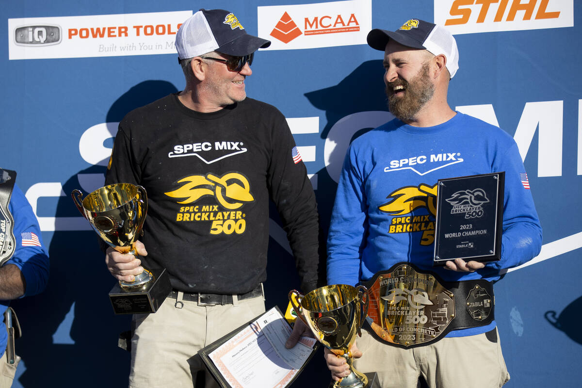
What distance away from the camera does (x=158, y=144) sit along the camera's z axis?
245 cm

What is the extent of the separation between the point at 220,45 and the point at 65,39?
131 cm

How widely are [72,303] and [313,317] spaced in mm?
1833

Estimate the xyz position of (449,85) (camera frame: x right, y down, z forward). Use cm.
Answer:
(89, -61, 290)

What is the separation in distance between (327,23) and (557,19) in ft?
4.11

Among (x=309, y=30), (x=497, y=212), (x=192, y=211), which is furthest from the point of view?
(x=309, y=30)

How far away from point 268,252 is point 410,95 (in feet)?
3.98

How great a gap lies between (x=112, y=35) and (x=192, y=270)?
166cm

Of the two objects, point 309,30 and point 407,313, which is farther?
point 309,30

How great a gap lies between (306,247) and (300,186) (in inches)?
11.8

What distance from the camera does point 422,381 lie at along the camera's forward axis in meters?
2.76

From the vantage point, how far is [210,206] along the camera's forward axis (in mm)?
2404

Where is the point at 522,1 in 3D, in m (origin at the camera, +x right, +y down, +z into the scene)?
(1.27, -1.06, 2.84)

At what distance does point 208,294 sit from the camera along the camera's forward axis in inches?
95.3

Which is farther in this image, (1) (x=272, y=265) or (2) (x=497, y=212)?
(1) (x=272, y=265)

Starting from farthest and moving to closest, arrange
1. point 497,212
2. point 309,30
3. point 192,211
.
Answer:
point 309,30 > point 192,211 > point 497,212

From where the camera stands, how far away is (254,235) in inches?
97.2

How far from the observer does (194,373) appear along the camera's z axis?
2488mm

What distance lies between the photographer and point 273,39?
3.04 metres

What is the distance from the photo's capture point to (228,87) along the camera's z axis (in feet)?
8.14

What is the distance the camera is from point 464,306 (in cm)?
222

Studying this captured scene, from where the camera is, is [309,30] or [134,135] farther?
[309,30]

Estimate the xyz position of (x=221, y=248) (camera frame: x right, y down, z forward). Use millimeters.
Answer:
(-322, 250, 2393)
